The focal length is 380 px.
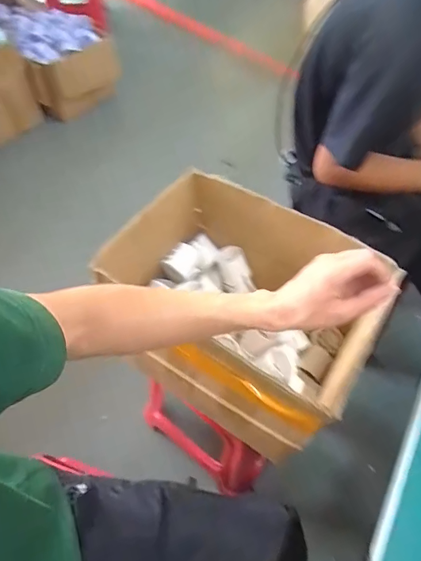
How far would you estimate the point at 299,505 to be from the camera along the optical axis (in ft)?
3.302

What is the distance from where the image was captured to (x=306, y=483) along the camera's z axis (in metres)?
1.039

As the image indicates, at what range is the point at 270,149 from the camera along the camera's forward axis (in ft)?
5.169

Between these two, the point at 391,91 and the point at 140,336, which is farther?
the point at 391,91

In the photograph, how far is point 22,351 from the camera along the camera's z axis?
259mm

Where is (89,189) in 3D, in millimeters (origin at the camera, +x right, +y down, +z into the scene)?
(-555, -417, 1766)

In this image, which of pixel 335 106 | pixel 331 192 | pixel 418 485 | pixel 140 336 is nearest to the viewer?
pixel 140 336

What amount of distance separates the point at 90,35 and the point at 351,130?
1471 millimetres

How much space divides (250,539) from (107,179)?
155.8 centimetres

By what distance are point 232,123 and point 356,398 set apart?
114.4 cm

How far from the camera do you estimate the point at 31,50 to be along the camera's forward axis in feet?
5.309

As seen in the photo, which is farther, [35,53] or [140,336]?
[35,53]

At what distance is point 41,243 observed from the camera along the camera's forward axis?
1.845m

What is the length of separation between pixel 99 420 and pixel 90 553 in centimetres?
66.5

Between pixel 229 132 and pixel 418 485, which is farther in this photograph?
pixel 229 132

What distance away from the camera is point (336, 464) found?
1.034 m

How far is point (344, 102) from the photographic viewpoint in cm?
62.4

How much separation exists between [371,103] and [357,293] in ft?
1.152

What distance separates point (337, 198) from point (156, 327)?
1.800 feet

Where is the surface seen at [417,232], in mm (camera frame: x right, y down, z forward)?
(427, -100, 787)

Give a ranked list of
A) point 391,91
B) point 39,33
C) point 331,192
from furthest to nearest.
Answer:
1. point 39,33
2. point 331,192
3. point 391,91

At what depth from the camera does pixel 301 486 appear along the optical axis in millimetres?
1039

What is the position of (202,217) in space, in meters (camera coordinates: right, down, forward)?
(-0.016, -0.120, 0.733)
